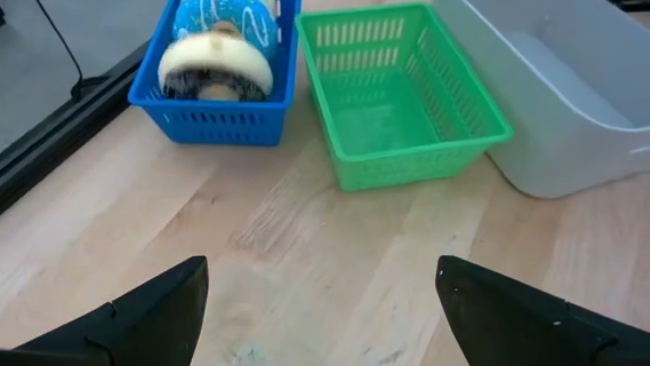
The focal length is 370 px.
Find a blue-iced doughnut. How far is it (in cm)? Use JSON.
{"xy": [194, 15], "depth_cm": 27.8}
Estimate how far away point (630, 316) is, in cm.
22.1
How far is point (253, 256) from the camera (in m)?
0.249
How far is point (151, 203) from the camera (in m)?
0.274
